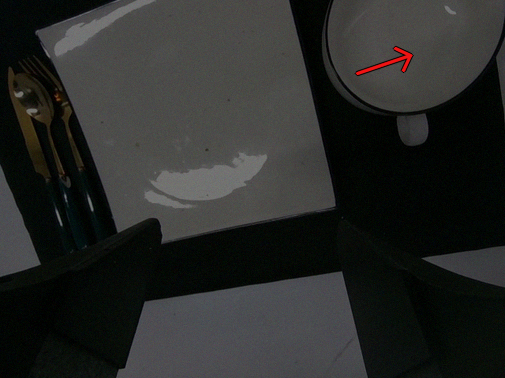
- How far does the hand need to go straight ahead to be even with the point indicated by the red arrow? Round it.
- 15 centimeters.
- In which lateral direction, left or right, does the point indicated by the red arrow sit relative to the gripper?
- Right.
